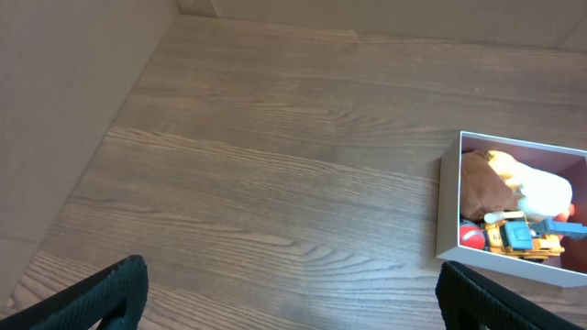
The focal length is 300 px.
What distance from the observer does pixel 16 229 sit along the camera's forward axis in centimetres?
49.3

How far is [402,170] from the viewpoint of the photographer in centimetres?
55.7

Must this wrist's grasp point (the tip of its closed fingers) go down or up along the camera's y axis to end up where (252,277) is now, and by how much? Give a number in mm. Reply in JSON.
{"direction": "down", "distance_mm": 151}

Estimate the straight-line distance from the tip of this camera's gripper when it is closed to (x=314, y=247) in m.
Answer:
0.43

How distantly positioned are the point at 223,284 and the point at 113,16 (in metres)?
0.58

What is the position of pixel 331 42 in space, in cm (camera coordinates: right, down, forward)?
(8.8, -29.7, 71.6)

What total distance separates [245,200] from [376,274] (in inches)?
10.27

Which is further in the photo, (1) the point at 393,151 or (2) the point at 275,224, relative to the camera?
(1) the point at 393,151

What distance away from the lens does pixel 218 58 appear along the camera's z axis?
720 mm

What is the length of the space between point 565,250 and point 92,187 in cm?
83.6

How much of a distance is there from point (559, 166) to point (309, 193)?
0.42m

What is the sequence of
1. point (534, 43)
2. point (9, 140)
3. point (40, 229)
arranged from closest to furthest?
point (9, 140), point (40, 229), point (534, 43)

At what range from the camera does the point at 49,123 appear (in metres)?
0.51

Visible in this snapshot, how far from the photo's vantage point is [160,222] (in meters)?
0.55

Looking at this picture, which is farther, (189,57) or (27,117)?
(189,57)

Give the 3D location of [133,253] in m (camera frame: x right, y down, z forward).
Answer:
(-0.286, 0.155, 0.524)

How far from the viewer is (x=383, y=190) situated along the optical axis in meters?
0.54

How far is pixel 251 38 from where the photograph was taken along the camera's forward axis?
0.74 m

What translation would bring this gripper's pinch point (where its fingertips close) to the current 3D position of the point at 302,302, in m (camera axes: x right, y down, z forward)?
(0.012, 0.183, 0.376)

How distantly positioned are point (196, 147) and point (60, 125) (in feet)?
0.78

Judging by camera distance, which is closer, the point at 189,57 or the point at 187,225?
the point at 187,225

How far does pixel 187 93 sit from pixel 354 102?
14.78 inches

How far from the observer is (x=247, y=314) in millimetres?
469

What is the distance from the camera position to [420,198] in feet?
1.74

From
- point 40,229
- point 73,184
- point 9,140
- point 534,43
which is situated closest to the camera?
point 9,140

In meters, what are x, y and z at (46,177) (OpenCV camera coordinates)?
(-0.444, 0.020, 0.526)

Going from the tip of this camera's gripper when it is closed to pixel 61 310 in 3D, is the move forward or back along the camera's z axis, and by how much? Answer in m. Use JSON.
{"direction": "back", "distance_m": 0.034}
